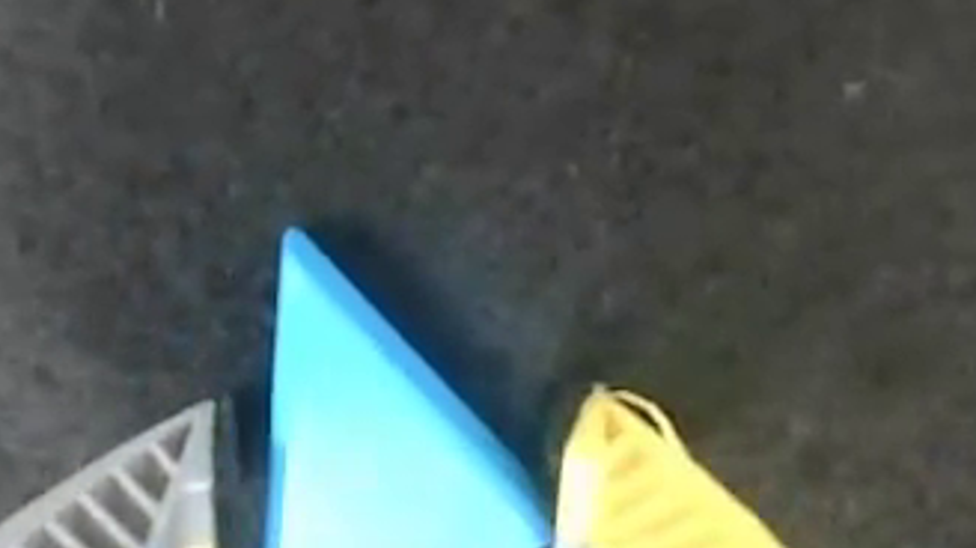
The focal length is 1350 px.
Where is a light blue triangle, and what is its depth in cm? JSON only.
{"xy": [373, 492], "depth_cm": 10.9}
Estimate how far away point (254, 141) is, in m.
0.106
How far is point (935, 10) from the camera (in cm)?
10.0
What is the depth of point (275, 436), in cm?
10.9
